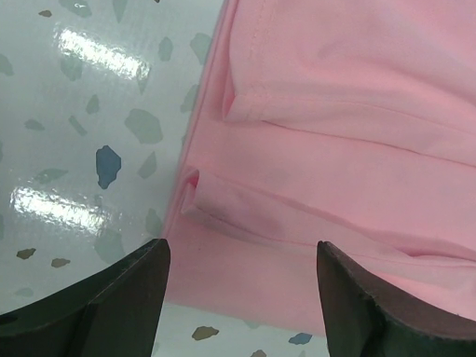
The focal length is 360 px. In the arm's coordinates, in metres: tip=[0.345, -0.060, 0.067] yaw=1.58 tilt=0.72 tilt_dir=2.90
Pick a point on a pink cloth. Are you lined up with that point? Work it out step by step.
Pink cloth: pixel (374, 110)
Going straight down, the gripper lands at: (224, 217)
Error right in the picture ≈ 0.090 m
Error up in the picture ≈ 0.061 m
Picture right, in the arm's axes = (cos(yaw), sin(yaw)) = (cos(1.58), sin(1.58)) = (-0.009, 1.000)
Picture up, in the arm's axes = (-sin(yaw), cos(yaw)) = (-1.000, -0.009)
Move = error right · picture right + error up · picture up = 0.090 · (-0.009, 1.000) + 0.061 · (-1.000, -0.009) = (-0.062, 0.089) m
New position = tip + move = (0.345, -0.060) + (-0.062, 0.089) = (0.283, 0.029) m
Length of the move = √((-0.062)² + 0.089²) = 0.108 m
Lined up (within 0.02 m)? 0.108 ≥ 0.02, so no
